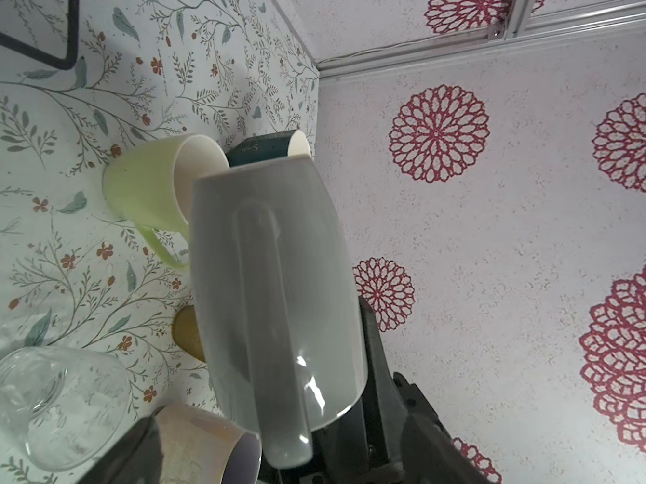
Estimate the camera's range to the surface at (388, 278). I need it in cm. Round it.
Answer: Its depth is about 81 cm.
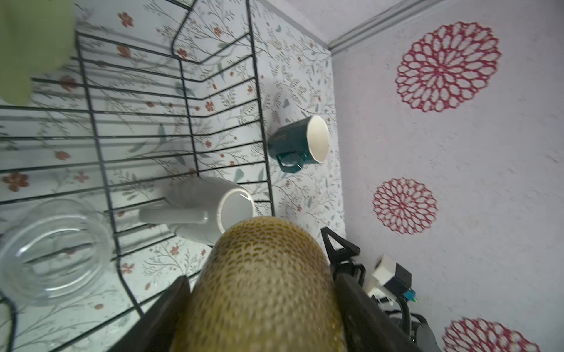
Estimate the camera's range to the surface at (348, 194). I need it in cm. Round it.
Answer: Its depth is about 75 cm.
